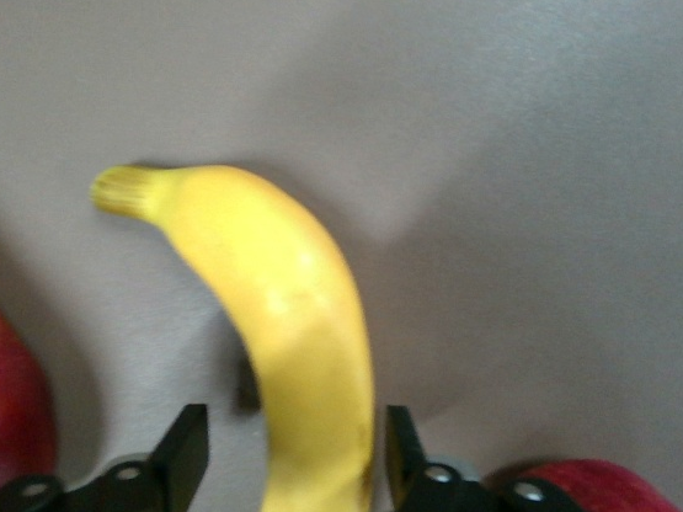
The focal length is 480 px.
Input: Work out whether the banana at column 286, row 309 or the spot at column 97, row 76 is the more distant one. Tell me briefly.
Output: That's the spot at column 97, row 76.
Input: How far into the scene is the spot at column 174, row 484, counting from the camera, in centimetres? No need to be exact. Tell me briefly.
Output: About 12 centimetres.
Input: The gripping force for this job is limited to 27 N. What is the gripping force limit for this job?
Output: The gripping force limit is 27 N.
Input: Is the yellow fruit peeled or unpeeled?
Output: Unpeeled
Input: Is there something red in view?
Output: Yes, there is
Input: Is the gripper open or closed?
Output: The gripper is open.
